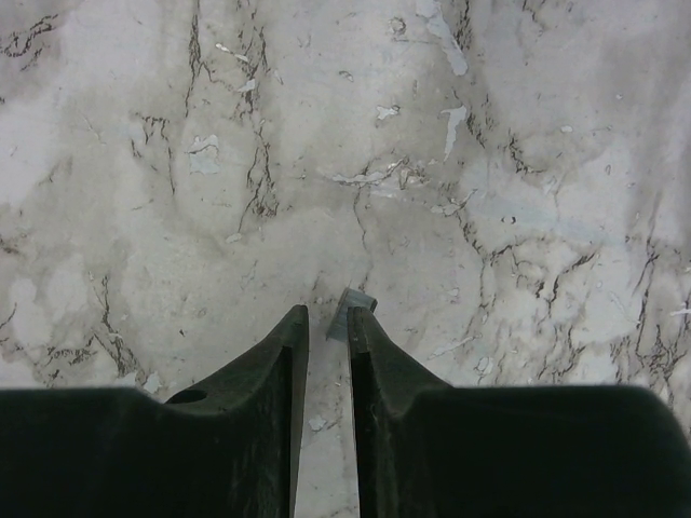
Q: Do you think the spot at (23, 32) or the spot at (578, 357) is closer to the camera?
A: The spot at (23, 32)
Q: For the spot at (483, 285) and the spot at (294, 311), whose distance to the camera is larger?
A: The spot at (483, 285)
Q: What's the as-the-crow-flies distance from the spot at (61, 228) to the spot at (578, 357)?
A: 21.2 cm
Q: Give me the depth of the spot at (170, 122).
A: 15.2 cm
Q: how far is the spot at (294, 311) from the spot at (23, 32) in real life
A: 13.3 cm
Q: The spot at (61, 228) closer than 20 cm to the lens? Yes or no?
A: Yes
Q: Find out if the spot at (288, 221) is farther than 40 cm from the camera
Yes or no?
A: No
